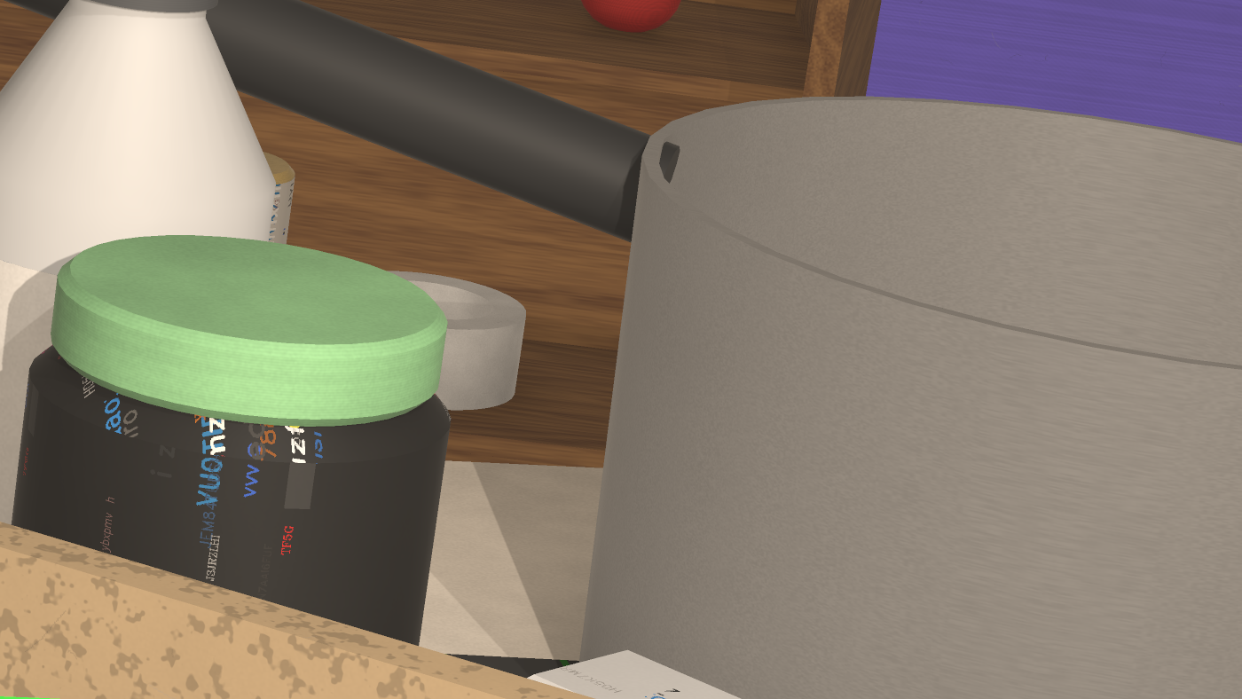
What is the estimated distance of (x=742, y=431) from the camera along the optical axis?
0.86 metres

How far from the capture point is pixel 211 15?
36.42 inches

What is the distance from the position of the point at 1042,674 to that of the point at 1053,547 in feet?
0.08

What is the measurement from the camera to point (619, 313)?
274.1 centimetres

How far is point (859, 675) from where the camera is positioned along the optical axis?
33.35 inches

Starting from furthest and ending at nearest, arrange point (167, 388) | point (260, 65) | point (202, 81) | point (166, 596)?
point (260, 65) → point (202, 81) → point (167, 388) → point (166, 596)

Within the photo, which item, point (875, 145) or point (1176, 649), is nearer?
point (1176, 649)

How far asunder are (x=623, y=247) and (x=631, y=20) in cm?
21.6

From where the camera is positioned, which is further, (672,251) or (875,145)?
(875,145)

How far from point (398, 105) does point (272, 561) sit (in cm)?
15.9

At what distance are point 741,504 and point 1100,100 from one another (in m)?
2.42

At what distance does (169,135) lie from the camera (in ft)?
2.79

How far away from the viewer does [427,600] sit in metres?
0.98

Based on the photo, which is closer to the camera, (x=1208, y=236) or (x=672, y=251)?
(x=672, y=251)

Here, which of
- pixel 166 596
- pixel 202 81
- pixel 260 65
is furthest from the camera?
pixel 260 65

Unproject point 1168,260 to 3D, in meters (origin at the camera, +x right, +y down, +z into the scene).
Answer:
(0.122, -0.020, 1.009)

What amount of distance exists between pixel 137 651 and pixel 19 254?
0.433 feet

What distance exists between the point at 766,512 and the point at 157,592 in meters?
0.16

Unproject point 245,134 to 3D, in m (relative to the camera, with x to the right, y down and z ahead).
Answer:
(-0.072, -0.041, 0.865)

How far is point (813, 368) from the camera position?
0.84 meters

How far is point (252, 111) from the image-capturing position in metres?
2.69

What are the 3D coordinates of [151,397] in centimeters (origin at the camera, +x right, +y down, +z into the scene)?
(-8.1, 0.8, 78.6)

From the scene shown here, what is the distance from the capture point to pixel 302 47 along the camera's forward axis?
36.36 inches
